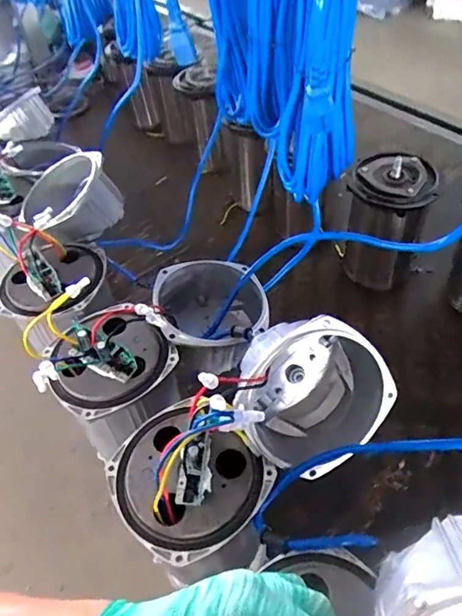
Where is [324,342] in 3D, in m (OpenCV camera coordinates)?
(0.095, 0.035, 0.479)

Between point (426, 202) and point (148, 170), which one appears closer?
point (426, 202)

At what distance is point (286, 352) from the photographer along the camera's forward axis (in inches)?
18.51

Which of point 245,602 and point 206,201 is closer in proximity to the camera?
point 245,602

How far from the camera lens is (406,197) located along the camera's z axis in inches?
27.57

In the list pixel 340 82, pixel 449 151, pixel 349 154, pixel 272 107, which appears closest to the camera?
pixel 340 82

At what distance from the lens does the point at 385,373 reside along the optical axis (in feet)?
1.396

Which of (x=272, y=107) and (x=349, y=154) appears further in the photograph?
(x=272, y=107)

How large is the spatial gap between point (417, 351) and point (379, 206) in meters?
0.249

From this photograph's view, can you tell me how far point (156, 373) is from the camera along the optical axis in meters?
0.494

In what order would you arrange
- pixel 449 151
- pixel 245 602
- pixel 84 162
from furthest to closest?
pixel 449 151, pixel 84 162, pixel 245 602

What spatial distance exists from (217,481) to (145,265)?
0.638 metres

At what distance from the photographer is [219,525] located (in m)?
0.383

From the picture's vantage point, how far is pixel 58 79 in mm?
1254

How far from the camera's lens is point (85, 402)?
0.478 metres

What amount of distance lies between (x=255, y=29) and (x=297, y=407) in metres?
0.425

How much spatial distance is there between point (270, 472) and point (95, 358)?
21.4 centimetres

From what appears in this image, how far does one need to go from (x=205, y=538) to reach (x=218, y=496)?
0.033 metres

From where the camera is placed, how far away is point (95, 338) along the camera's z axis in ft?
1.632

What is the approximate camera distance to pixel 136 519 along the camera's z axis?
0.384 metres

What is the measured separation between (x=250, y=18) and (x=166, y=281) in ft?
1.033

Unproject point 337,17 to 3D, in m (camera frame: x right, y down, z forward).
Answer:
(0.096, -0.264, 0.428)

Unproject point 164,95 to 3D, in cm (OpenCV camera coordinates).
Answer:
(-17.0, -54.6, 120.7)
